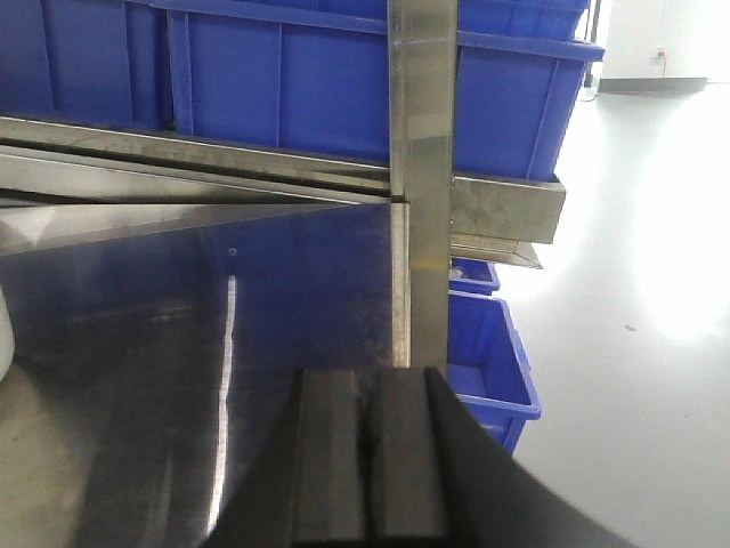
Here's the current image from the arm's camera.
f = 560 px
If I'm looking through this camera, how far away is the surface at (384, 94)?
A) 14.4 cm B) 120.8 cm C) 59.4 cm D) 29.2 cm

C

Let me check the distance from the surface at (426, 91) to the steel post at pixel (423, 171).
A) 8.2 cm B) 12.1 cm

A

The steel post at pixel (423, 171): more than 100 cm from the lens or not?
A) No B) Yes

A

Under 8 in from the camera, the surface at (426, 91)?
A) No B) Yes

A

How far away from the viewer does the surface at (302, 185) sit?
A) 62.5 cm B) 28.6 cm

A

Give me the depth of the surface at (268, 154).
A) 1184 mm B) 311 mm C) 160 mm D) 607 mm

D

